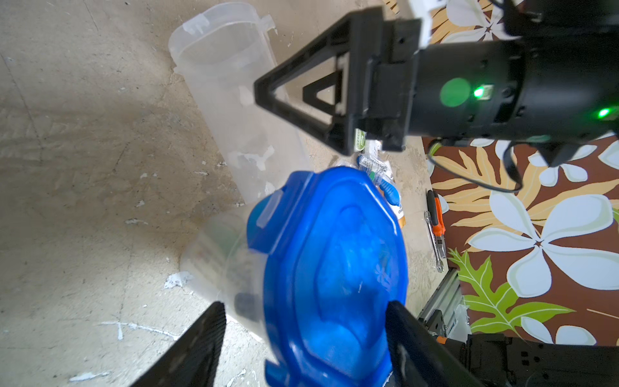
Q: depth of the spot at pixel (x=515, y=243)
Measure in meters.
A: I'd estimate 0.547 meters.
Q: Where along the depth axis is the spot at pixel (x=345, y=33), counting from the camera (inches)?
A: It's roughly 4.4 inches from the lens.
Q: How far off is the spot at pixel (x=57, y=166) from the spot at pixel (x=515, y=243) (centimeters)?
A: Just about 80.7 centimeters.
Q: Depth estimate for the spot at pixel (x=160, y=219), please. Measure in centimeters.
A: About 16.8 centimeters from the camera.
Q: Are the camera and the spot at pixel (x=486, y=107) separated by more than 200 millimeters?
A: no
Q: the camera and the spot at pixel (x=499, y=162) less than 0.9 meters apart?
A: yes
